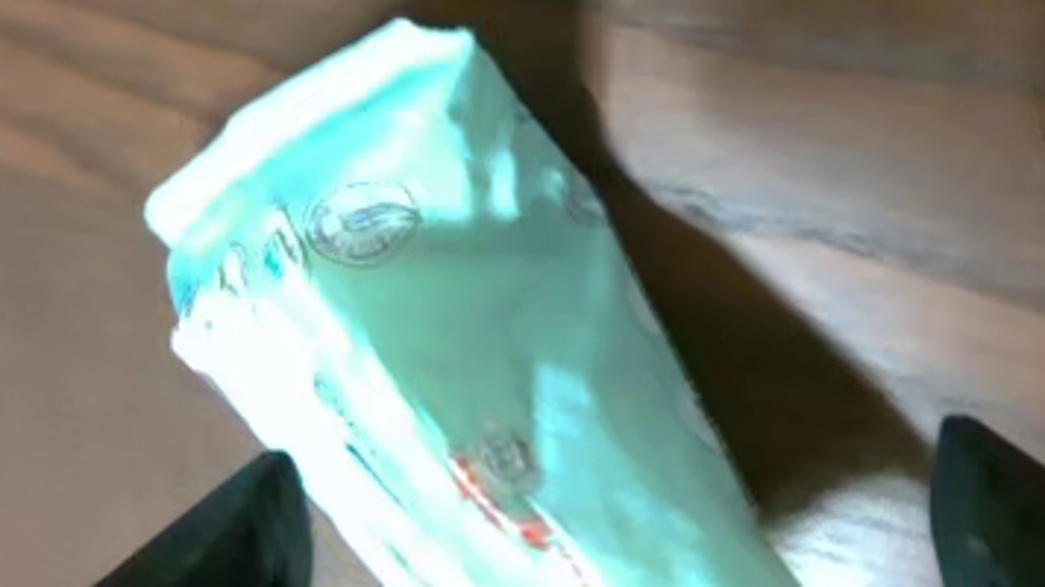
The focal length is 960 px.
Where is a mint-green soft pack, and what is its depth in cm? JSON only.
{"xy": [421, 333], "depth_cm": 11.9}
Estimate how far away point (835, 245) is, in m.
0.138
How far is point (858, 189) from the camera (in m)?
0.135
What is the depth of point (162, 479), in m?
0.205
